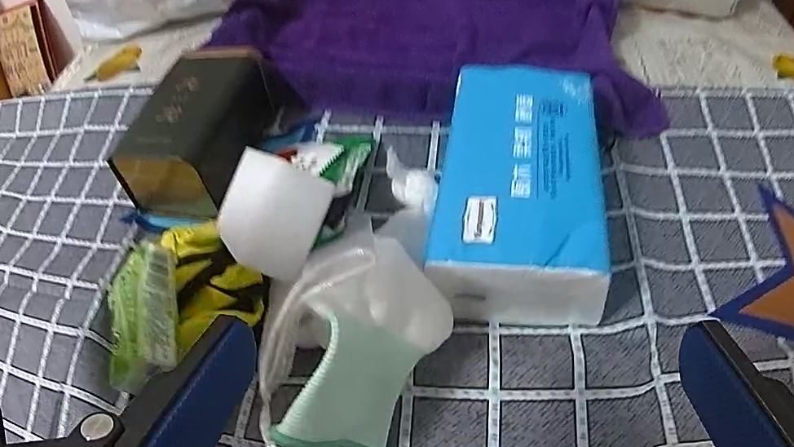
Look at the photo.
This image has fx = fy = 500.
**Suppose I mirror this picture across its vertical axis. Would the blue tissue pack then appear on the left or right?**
left

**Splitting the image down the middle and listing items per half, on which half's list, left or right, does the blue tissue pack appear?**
right

